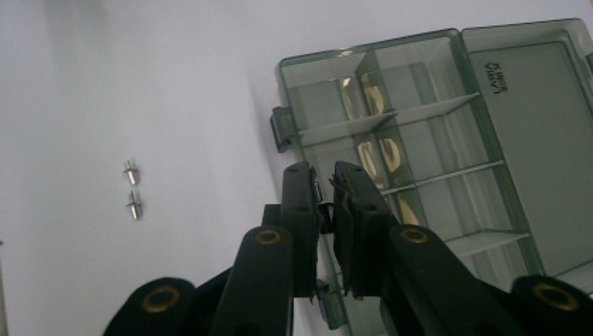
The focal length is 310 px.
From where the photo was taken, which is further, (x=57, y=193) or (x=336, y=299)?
(x=57, y=193)

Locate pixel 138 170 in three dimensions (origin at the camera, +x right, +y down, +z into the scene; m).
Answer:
(-0.111, 0.002, 0.214)

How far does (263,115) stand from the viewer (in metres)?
0.23

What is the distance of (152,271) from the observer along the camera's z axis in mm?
205

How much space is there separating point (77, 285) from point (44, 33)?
0.18 metres

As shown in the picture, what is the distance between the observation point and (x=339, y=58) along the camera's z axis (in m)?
0.21

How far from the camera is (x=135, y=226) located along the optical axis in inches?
8.19

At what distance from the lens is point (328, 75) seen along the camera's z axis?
0.24 m

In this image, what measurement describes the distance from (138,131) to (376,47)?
17.6 cm

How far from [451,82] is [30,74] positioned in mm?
312

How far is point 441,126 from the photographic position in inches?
9.62

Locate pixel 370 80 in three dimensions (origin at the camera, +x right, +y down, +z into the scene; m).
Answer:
(0.053, -0.062, 0.218)

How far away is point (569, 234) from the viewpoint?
0.24 metres

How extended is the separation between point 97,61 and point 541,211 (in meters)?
0.35

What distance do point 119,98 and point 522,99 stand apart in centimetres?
31.0

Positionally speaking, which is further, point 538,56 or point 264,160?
point 538,56

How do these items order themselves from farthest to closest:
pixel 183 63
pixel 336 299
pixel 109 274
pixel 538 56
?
1. pixel 538 56
2. pixel 183 63
3. pixel 109 274
4. pixel 336 299

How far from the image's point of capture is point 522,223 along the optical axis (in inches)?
7.75

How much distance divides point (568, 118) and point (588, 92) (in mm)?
30

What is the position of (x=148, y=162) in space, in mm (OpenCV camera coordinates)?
(-104, -4, 216)

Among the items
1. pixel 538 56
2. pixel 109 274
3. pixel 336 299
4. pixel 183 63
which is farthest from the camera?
pixel 538 56

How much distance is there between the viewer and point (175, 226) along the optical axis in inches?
8.32

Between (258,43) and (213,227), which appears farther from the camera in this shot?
(258,43)
